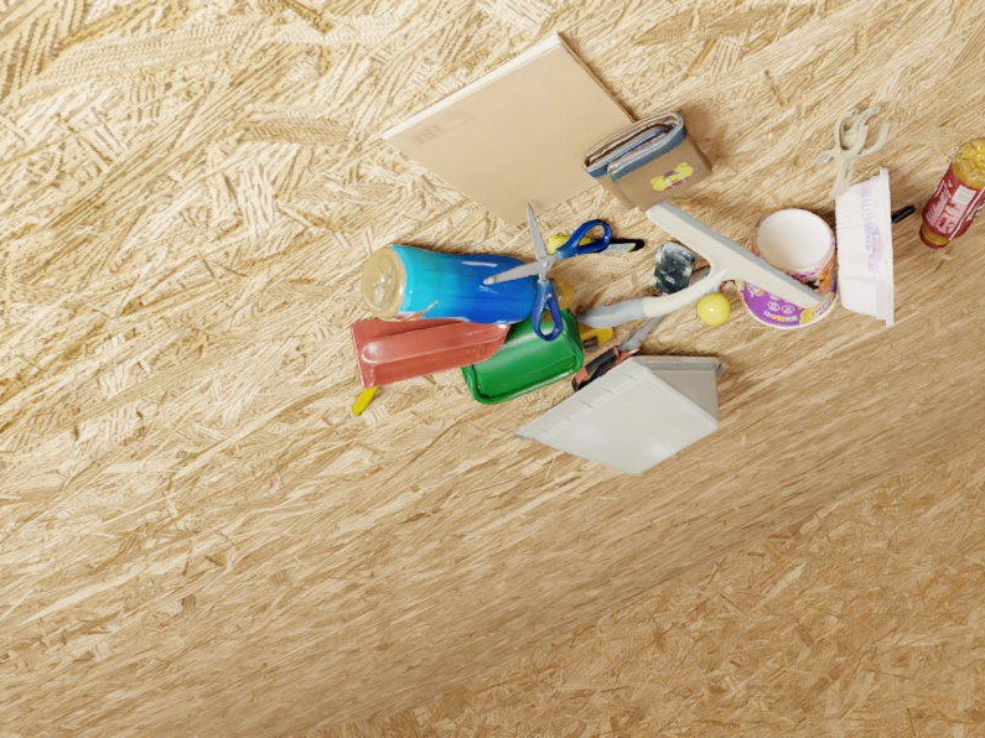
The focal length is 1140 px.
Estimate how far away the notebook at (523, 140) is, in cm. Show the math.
Edge pixels: (383, 137), (633, 120)
Physical size across the line of sight ≈ 19.7 cm
Size in pixels = √((633 - 383)² + (137 - 120)²) = 251 px
Depth = focal length × physical size / size in pixels = 1140 × 19.7 / 251 = 89.5 cm
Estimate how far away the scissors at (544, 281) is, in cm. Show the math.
Edge pixels: (603, 220), (538, 335)
Physical size across the line of sight ≈ 12.0 cm
Size in pixels = √((603 - 538)² + (335 - 220)²) = 132 px
Depth = focal length × physical size / size in pixels = 1140 × 12.0 / 132 = 103.6 cm
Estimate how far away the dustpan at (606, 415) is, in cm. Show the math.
Edge pixels: (516, 436), (722, 363)
Physical size across the line of sight ≈ 29.6 cm
Size in pixels = √((722 - 516)² + (436 - 363)²) = 219 px
Depth = focal length × physical size / size in pixels = 1140 × 29.6 / 219 = 154.1 cm
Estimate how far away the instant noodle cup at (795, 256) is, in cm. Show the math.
Edge pixels: (788, 208), (787, 329)
Physical size across the line of sight ≈ 13.1 cm
Size in pixels = √((788 - 787)² + (329 - 208)²) = 121 px
Depth = focal length × physical size / size in pixels = 1140 × 13.1 / 121 = 123.4 cm
